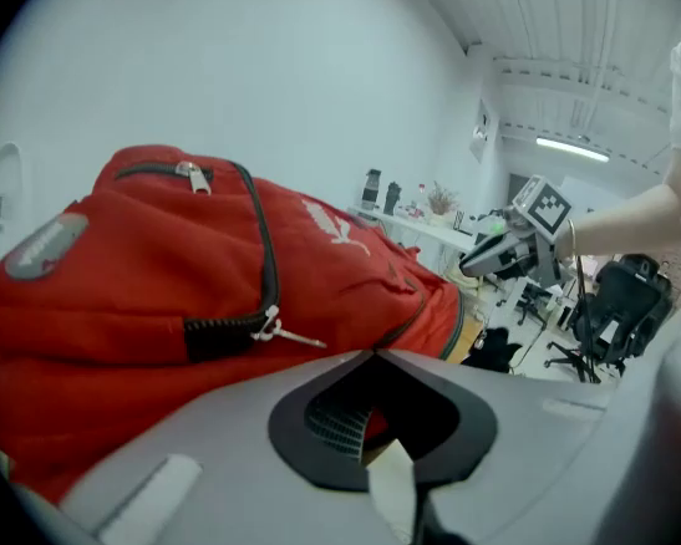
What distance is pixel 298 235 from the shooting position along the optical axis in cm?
15.3

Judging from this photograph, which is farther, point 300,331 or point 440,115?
point 440,115

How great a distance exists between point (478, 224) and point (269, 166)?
1.80 metres

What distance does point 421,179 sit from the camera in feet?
4.72

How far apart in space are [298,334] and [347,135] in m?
1.14

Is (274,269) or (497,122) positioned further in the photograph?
(497,122)

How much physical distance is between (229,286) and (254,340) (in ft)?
0.09

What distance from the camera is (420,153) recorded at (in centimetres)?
128.2

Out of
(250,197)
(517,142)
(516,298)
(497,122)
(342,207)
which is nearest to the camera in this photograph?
(250,197)

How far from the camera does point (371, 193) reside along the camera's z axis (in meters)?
1.01

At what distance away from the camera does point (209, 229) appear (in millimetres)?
88

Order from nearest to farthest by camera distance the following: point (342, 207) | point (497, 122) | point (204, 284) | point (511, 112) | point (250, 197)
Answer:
point (204, 284) → point (250, 197) → point (342, 207) → point (497, 122) → point (511, 112)

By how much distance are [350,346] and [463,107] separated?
7.155 feet

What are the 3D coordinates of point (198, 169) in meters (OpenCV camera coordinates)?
(-0.120, -0.082, 0.127)

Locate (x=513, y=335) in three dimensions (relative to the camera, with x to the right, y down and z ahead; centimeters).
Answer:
(194.0, 76.0, 157.3)

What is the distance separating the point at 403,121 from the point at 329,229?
1.42 metres

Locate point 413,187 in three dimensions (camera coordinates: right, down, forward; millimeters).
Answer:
(615, -731, 1428)

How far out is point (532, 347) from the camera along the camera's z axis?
4.411 ft

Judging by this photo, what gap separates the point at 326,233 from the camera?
0.541 ft

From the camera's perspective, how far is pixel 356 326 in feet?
0.39

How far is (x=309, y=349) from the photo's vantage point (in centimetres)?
9.7

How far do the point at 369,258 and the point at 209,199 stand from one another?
134 millimetres

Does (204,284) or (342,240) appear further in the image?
(342,240)
